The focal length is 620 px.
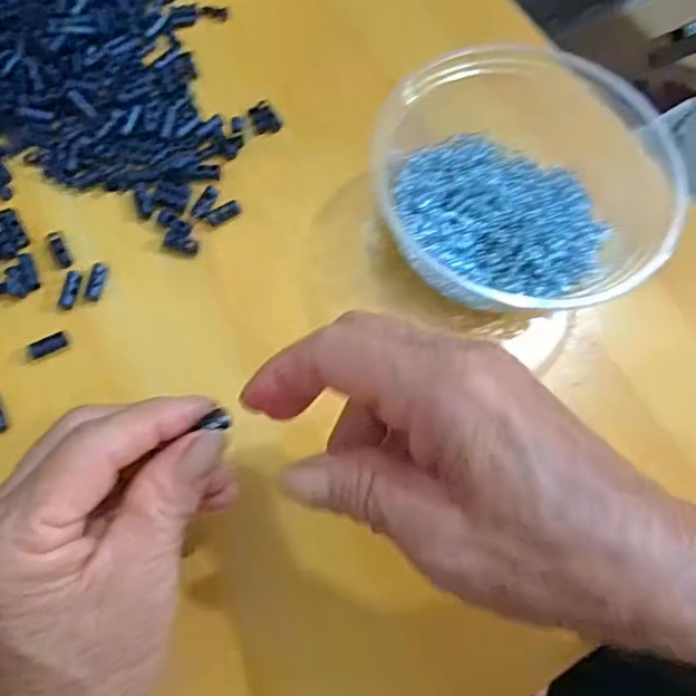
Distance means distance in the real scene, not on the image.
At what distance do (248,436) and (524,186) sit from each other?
0.610ft

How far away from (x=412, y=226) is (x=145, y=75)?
0.177 m

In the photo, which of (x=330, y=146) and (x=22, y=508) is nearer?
(x=22, y=508)

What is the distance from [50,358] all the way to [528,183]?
252 millimetres

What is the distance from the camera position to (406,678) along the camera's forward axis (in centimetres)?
26.3

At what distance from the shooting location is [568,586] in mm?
166

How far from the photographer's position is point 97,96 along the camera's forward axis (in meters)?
0.323

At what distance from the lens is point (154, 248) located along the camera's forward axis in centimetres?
30.7

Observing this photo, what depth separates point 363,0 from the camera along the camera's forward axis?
0.379 metres

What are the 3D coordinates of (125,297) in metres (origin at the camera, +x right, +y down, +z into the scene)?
(-0.110, -0.025, 0.297)

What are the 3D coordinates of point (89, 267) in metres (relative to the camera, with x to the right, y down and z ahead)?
(-0.129, -0.041, 0.299)

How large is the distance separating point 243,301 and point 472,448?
16.8 cm

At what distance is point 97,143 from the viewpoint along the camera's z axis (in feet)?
1.041

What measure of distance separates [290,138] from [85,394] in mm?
175

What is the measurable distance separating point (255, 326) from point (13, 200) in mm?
145

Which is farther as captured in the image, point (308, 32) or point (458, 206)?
point (308, 32)

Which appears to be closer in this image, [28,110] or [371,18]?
[28,110]

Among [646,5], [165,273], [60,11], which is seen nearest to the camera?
[165,273]

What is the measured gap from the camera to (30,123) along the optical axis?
31.8 centimetres

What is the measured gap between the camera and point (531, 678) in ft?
0.869

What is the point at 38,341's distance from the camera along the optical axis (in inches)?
11.14

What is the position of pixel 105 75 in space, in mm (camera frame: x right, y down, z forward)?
(-135, -152, 330)

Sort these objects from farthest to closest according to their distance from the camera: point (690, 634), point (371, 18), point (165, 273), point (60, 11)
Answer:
point (371, 18), point (60, 11), point (165, 273), point (690, 634)
